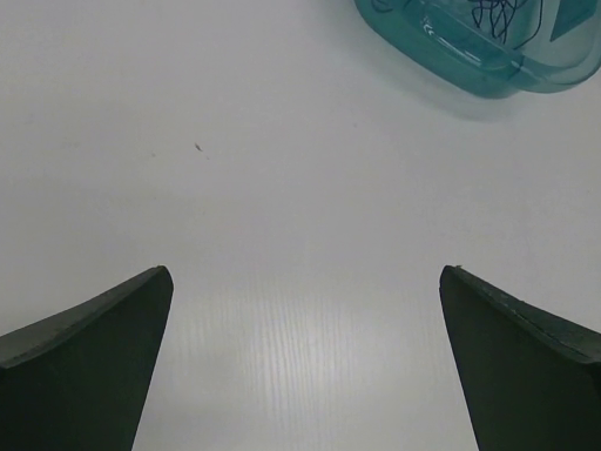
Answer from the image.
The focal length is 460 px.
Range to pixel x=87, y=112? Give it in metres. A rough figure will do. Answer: The depth is 0.33 metres.
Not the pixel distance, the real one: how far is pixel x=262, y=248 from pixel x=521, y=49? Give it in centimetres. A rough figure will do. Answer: Somewhere around 36 centimetres.
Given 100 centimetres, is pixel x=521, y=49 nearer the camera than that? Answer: yes
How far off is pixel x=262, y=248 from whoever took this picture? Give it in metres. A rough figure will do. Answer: That's 0.34 metres.
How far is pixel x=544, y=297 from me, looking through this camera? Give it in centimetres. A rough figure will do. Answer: I'd estimate 40 centimetres.
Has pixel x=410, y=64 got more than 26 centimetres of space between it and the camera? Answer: yes
